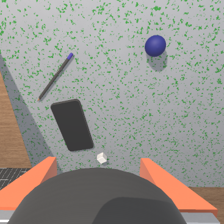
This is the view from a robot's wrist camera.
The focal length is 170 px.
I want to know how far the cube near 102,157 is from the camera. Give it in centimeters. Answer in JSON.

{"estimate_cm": 47.8}

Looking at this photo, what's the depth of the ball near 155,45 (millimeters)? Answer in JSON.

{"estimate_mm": 317}

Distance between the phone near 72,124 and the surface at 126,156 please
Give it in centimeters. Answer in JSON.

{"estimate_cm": 19.1}

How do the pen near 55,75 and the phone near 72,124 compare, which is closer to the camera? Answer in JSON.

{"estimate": "pen"}

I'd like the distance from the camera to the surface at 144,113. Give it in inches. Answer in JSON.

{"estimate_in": 17.0}

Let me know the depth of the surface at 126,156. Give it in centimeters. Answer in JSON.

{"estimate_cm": 50.6}

